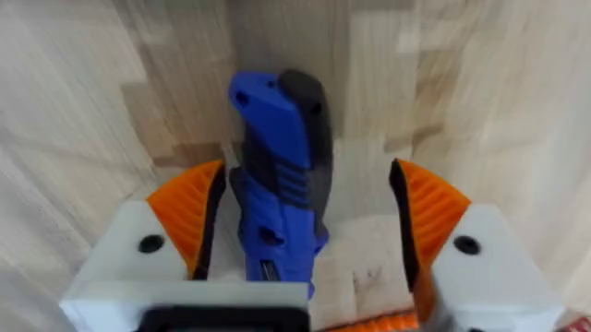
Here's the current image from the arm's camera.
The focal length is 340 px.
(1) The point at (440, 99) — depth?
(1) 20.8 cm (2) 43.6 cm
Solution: 1
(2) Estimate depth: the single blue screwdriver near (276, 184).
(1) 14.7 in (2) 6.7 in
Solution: 2
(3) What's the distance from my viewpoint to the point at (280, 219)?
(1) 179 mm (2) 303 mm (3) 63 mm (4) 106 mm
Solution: 1
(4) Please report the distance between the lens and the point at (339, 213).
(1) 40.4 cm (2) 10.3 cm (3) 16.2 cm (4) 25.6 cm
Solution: 4
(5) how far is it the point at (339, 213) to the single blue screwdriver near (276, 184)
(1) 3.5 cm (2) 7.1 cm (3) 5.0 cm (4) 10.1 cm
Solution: 4
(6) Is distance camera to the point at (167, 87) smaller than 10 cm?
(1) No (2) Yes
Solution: 1
